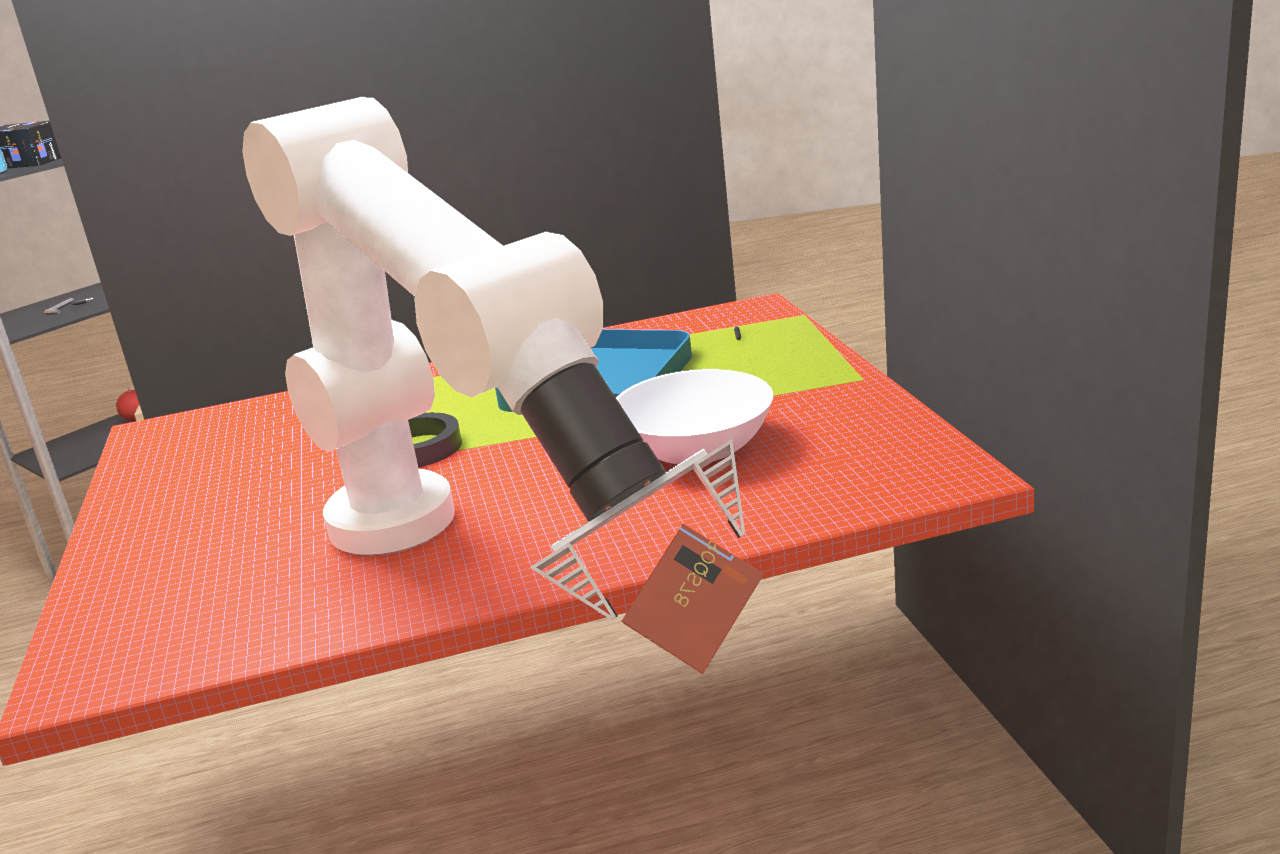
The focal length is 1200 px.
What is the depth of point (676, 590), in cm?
86.8
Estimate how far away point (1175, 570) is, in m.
1.267
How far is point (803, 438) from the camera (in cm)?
132.7
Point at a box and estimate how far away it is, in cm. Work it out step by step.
Pixel: (692, 598)
Edges: (661, 647), (723, 549)
Size in the image = sqrt((723 - 661)**2 + (647 - 549)**2) = 116 px
Real size ~ 8.3 cm
Distance from the camera = focal length * real size / size in the image = 1200 * 8.3 / 116 = 85.9 cm
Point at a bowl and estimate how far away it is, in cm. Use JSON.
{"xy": [697, 411], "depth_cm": 138.4}
